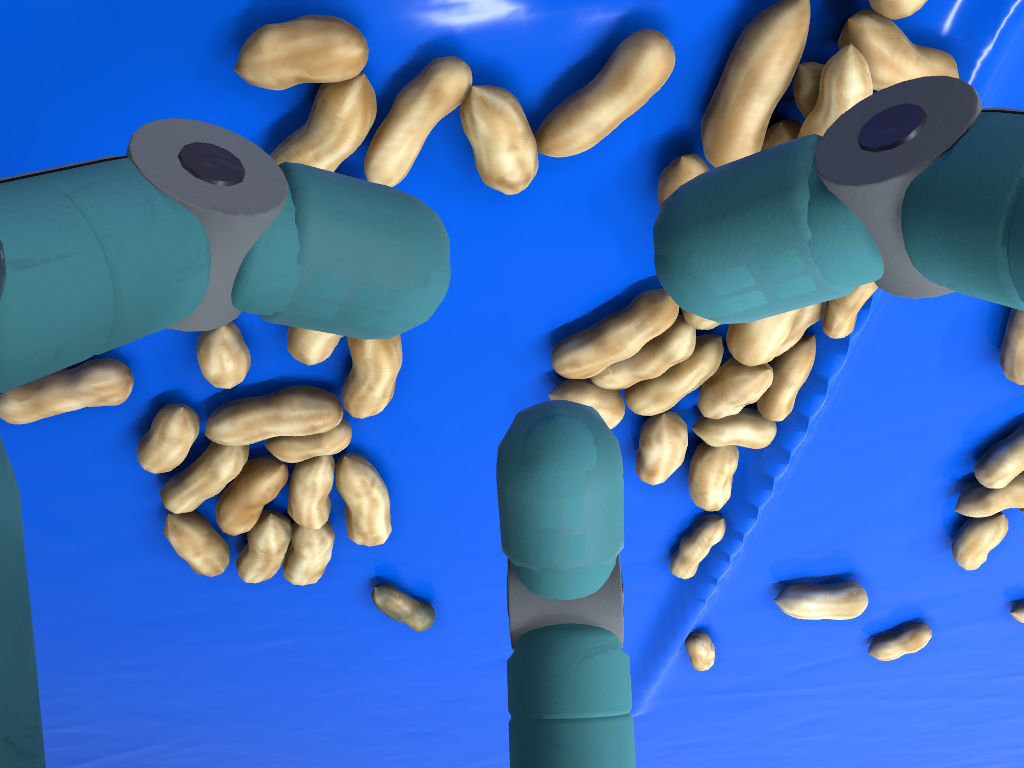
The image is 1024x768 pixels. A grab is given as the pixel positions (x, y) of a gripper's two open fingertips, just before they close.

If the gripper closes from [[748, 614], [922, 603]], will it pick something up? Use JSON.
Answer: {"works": false, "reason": "misses"}

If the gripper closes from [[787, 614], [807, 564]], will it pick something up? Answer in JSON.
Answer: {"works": true}

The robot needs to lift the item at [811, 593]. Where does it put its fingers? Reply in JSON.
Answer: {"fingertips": [[727, 592], [903, 589]]}

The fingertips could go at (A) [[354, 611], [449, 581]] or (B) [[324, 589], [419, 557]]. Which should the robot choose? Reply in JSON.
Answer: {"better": "A", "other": "slips"}

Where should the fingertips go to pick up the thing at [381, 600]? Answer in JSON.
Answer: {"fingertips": [[335, 565], [462, 626]]}

